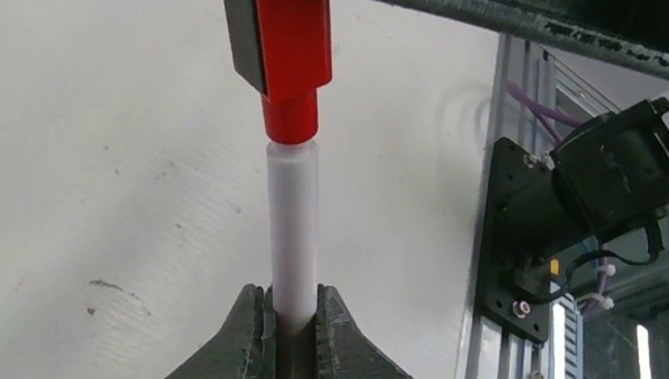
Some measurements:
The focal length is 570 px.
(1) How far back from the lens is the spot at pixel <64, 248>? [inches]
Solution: 11.3 in
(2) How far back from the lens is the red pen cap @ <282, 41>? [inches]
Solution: 3.1 in
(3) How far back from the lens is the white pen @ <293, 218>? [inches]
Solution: 3.8 in
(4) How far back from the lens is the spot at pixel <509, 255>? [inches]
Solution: 18.8 in
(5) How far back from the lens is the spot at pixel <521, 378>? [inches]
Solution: 16.7 in
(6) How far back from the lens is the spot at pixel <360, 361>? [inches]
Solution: 3.7 in
